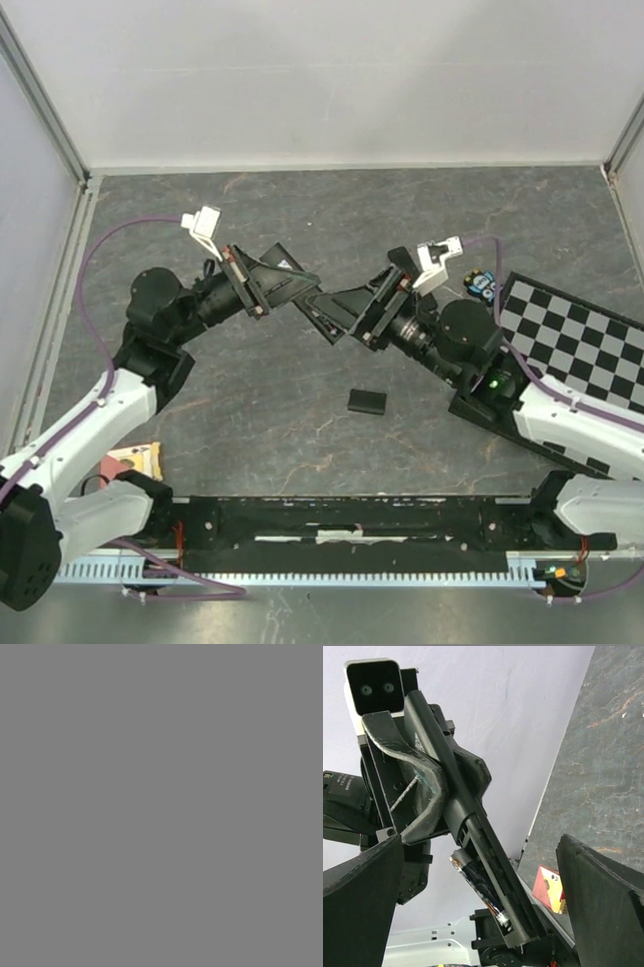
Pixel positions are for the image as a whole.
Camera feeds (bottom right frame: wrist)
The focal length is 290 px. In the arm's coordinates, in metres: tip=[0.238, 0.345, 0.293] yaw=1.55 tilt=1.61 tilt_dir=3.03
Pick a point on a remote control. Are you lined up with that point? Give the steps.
Remote control: at (499, 860)
Where the gripper would land if lowered vertically: (480, 840)
Offset right in the picture ≈ 0.010 m
Offset up in the picture ≈ -0.018 m
Picture right, in the arm's axes = (cos(yaw), sin(yaw)) = (cos(1.55), sin(1.55)) = (0.021, 1.000)
Picture up, in the arm's axes = (-sin(yaw), cos(yaw)) = (-1.000, 0.021)
Move = offset right * picture right + offset up * picture up = 0.010 * (0.021, 1.000) + (-0.018) * (-1.000, 0.021) = (0.018, 0.010) m
Target = tip + move = (0.238, 0.345) + (0.018, 0.010) = (0.256, 0.355) m
Length of the move = sqrt(0.018^2 + 0.010^2) = 0.021 m
Lined up (within 0.02 m)? 0.021 >= 0.02, so no
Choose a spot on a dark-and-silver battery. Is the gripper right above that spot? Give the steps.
Dark-and-silver battery: at (477, 885)
Where the gripper would land if lowered vertically: (480, 840)
Offset right in the picture ≈ -0.009 m
Offset up in the picture ≈ -0.021 m
Picture right, in the arm's axes = (cos(yaw), sin(yaw)) = (cos(1.55), sin(1.55)) = (0.021, 1.000)
Picture up, in the arm's axes = (-sin(yaw), cos(yaw)) = (-1.000, 0.021)
Move = offset right * picture right + offset up * picture up = -0.009 * (0.021, 1.000) + (-0.021) * (-1.000, 0.021) = (0.021, -0.009) m
Target = tip + move = (0.238, 0.345) + (0.021, -0.009) = (0.259, 0.336) m
Length of the move = sqrt(0.021^2 + (-0.009)^2) = 0.023 m
Lined up (within 0.02 m)? 0.023 >= 0.02, so no
